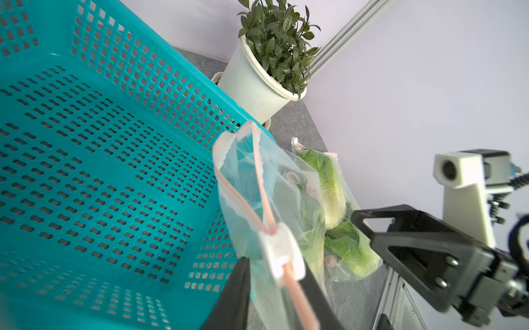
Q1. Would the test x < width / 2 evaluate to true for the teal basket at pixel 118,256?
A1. yes

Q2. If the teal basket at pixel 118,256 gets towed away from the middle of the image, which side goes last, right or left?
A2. right

